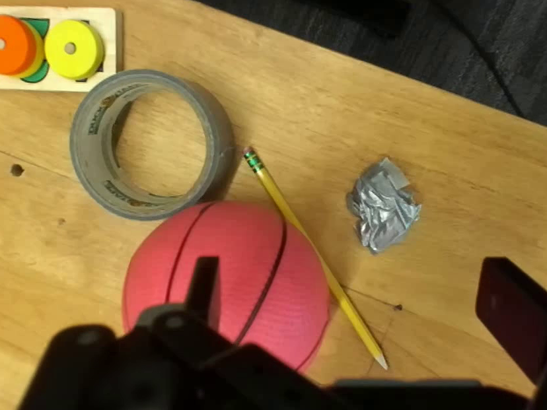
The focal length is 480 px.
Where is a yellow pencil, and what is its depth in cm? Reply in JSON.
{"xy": [250, 155], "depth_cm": 32.2}
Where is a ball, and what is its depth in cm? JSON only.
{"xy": [273, 288], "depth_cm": 23.7}
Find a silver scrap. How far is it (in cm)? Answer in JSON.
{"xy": [382, 205], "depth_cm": 30.3}
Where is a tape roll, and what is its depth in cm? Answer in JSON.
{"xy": [133, 203], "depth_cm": 30.9}
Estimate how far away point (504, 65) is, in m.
1.143
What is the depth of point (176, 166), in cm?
33.8
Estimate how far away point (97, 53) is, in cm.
30.9
